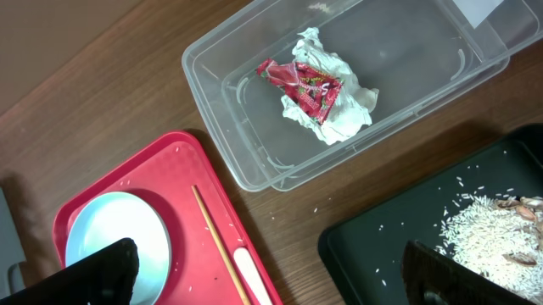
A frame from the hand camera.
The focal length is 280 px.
So if I just push forward from here, do I pass within 0.029 m of the red wrapper at (311, 87)?

No

Do we move right or left to line up with the black tray at (359, 249)? Answer in a sentence.

With the gripper as reference, the black tray at (359, 249) sits to the right.

With 0.4 m more along my pointing direction, would I still be short of the red wrapper at (311, 87)?

No

From the tips of the fingers, how far forward along the approach axis is the black tray at (359, 249)? Answer in a sentence.

The approach depth from the fingertips to the black tray at (359, 249) is about 0.183 m.

